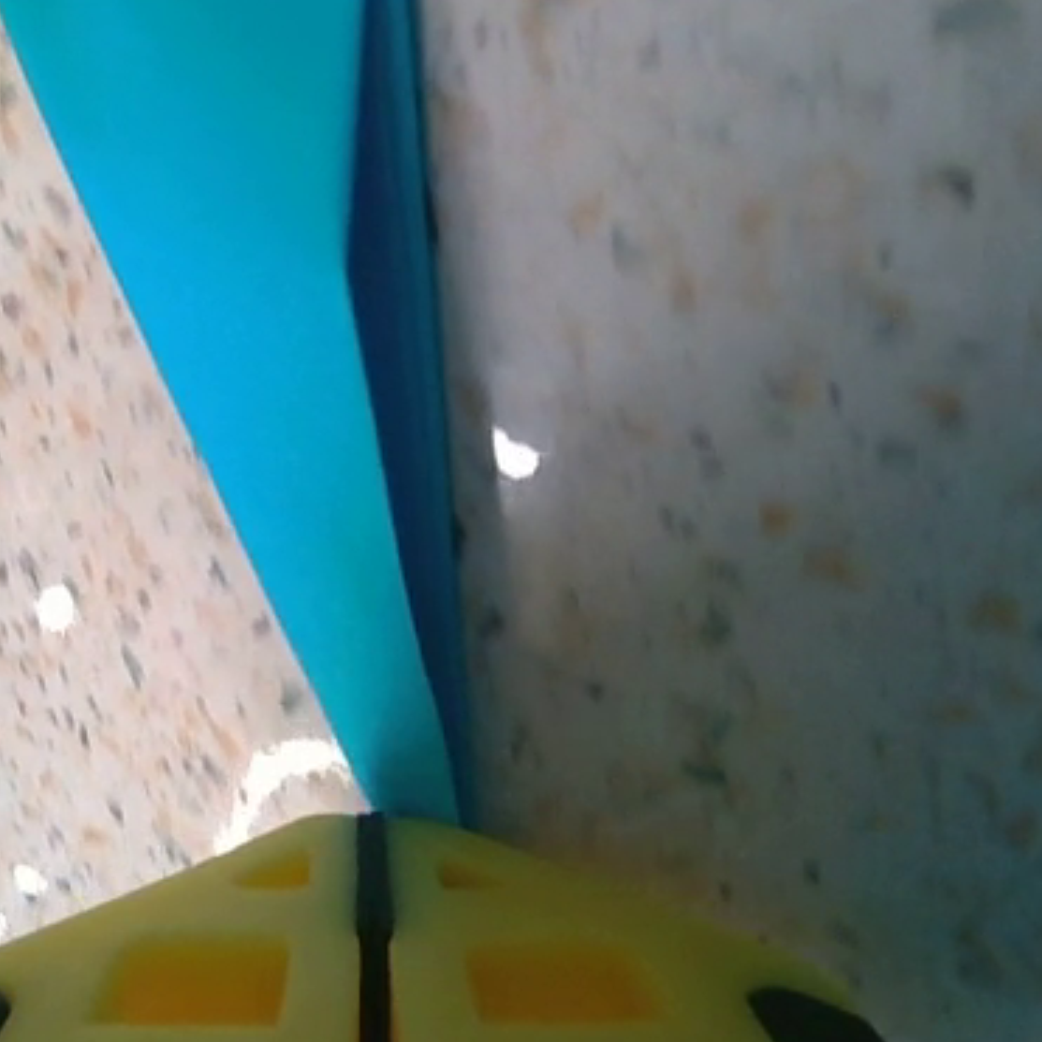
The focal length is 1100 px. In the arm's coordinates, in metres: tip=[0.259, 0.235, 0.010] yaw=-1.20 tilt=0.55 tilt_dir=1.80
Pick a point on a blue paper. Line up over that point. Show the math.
Blue paper: at (189, 9)
Going straight down, the gripper lands at: (402, 838)
Gap right in the picture ≈ -0.015 m
Gap up in the picture ≈ 0.068 m
Picture right, in the arm's axes = (cos(yaw), sin(yaw)) = (cos(-1.20), sin(-1.20)) = (0.362, -0.932)
Picture up, in the arm's axes = (-sin(yaw), cos(yaw)) = (0.932, 0.362)
Move = gap right * picture right + gap up * picture up = -0.015 * (0.362, -0.932) + 0.068 * (0.932, 0.362) = (0.058, 0.039) m
Goal = tip + move = (0.259, 0.235) + (0.058, 0.039) = (0.317, 0.274) m
Length of the move = sqrt(0.058^2 + 0.039^2) = 0.070 m
Lined up before the move (within 0.02 m)? 0.070 >= 0.02, so no
